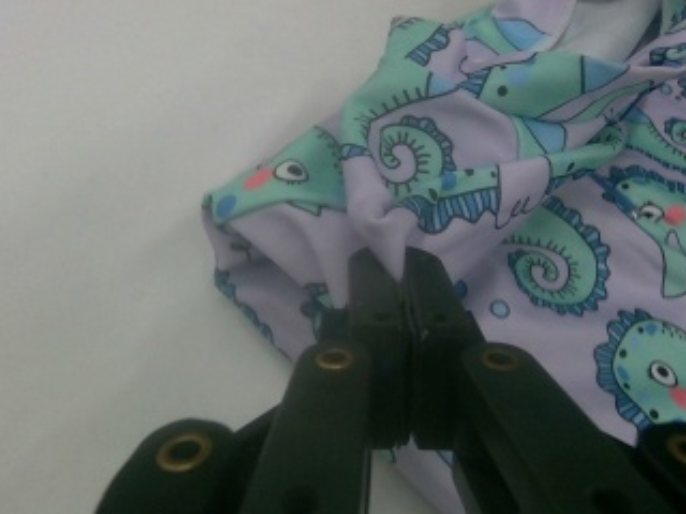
Tell me which of the spot at pixel (466, 108) and the fabric seen at (395, 230) is more distant from the lens. Answer: The spot at pixel (466, 108)
distance from the spot at pixel (28, 67) to the fabric seen at (395, 230)? I need it in cm. Roughly is fine. Spell it out. Answer: Eighteen centimetres
Who is nearer to the camera, the spot at pixel (657, 39) or the spot at pixel (71, 296)? Answer: The spot at pixel (71, 296)
Tell me the distance from the viewpoint to the spot at pixel (410, 101). I need it in cm. Roughly is fine. Spell it out. Answer: Fifteen centimetres
From where this photo was taken, how far away is the spot at pixel (215, 335)? I need it in cm. Roughly is fine. Spell it out. Answer: Fourteen centimetres
Give the depth of the spot at pixel (28, 67) relative to the camera. I need it in cm. Roughly is fine. Spell it out. Answer: Nineteen centimetres
Could you estimate how far the spot at pixel (71, 345) is from the camera? I need it in cm. Roughly is fine. Spell it out. Answer: Fourteen centimetres
